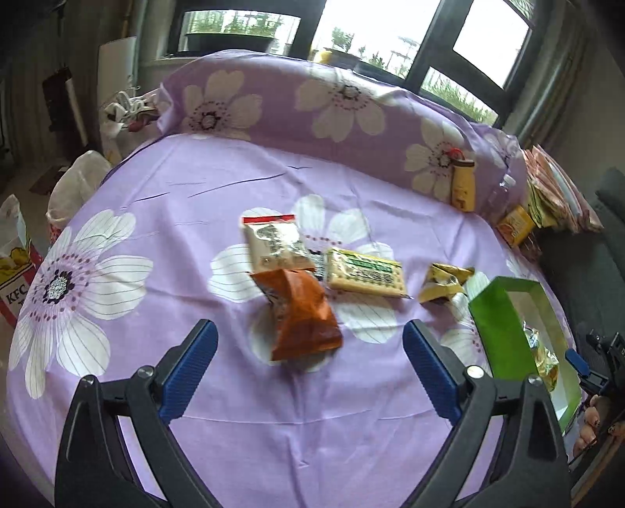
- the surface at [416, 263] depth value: 0.351 m
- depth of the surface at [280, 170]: 0.398 m
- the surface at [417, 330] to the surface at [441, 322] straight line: 0.233 m
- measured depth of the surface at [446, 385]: 0.065 m
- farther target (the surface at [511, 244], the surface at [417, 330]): The surface at [511, 244]
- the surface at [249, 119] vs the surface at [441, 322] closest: The surface at [441, 322]
